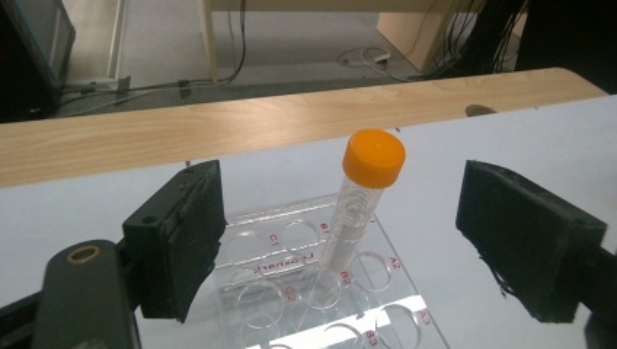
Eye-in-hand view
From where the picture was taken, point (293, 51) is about 1769 millimeters away.
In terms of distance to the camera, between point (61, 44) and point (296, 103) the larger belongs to point (61, 44).
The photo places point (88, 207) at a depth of 216 millimeters.
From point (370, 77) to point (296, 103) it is 1431 millimeters.
